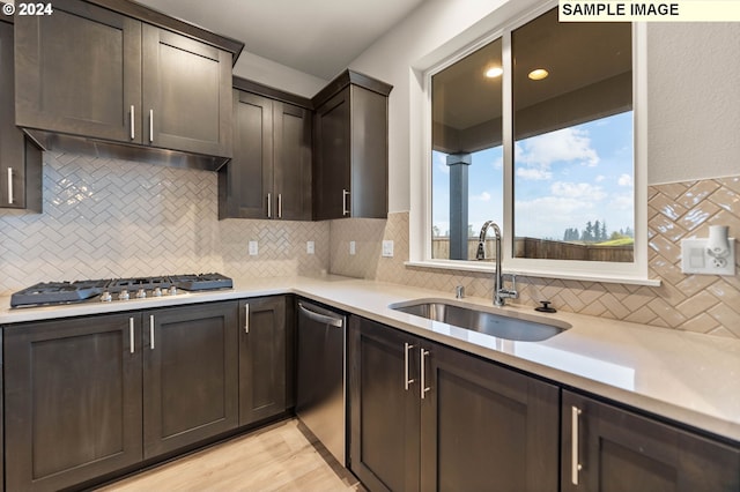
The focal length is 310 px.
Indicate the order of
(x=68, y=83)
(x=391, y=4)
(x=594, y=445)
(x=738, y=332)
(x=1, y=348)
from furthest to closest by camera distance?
(x=391, y=4)
(x=68, y=83)
(x=1, y=348)
(x=738, y=332)
(x=594, y=445)

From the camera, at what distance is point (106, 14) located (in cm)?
164

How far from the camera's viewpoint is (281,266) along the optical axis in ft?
9.24

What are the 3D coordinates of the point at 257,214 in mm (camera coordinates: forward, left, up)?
(2354, 856, 242)

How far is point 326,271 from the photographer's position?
3088 mm

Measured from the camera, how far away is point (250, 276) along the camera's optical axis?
2627mm

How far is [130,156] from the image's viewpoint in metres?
2.01

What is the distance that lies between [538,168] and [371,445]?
1640 mm

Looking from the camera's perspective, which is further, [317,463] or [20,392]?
[317,463]

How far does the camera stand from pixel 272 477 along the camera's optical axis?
5.44ft

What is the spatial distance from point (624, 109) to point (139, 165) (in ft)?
9.31

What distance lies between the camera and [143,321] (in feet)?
5.34

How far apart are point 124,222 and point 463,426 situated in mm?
2382

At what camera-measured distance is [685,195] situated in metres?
1.11

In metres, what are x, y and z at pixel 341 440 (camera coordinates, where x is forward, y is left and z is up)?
(1.63, 0.15, -1.02)

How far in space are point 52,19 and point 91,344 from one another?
1.62 meters

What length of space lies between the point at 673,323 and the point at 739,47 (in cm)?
95

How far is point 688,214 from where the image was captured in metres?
1.10

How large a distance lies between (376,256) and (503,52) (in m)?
1.58

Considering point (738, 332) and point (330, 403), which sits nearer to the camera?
point (738, 332)

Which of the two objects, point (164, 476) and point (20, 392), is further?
point (164, 476)

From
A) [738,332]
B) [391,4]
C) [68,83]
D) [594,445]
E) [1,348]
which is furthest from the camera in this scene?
[391,4]

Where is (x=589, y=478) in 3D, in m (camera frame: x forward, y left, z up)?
(0.77, -0.54, -0.58)
